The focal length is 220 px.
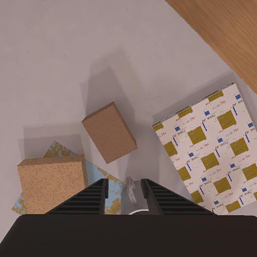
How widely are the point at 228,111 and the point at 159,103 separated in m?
0.128

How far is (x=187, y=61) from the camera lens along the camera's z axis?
1.354 ft

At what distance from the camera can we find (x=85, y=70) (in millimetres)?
410

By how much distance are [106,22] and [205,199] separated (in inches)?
15.83

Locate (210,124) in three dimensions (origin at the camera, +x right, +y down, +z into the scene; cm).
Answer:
(15.5, -0.7, 42.9)

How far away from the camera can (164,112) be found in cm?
43.5

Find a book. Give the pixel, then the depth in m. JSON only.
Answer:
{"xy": [218, 152], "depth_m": 0.443}

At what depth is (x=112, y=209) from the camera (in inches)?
19.19

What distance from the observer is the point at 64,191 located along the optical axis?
43.3 centimetres

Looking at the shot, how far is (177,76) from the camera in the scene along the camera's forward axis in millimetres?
419

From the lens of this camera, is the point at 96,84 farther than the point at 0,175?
No

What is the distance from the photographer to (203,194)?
1.530ft

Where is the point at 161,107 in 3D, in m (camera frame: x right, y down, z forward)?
(0.064, -0.041, 0.433)

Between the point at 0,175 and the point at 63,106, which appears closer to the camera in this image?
the point at 63,106

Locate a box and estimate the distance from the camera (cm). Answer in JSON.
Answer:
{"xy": [110, 132], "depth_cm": 39.2}

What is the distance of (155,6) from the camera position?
0.387 m

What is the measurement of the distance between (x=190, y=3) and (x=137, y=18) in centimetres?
73.4

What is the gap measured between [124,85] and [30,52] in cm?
18.7
